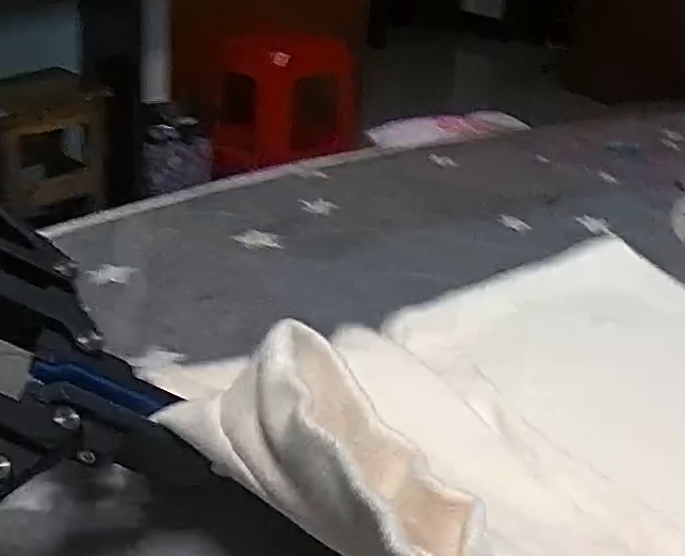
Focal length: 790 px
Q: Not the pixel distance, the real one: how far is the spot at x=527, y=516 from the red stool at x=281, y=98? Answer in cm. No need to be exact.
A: 187 centimeters
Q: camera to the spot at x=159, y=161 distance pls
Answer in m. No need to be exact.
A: 1.84 meters
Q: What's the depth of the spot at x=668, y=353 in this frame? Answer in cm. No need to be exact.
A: 36 centimeters
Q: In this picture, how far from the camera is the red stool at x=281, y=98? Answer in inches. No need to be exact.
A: 80 inches
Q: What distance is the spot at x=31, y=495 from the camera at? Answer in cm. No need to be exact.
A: 27 centimeters
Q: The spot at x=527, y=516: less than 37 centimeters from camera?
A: yes
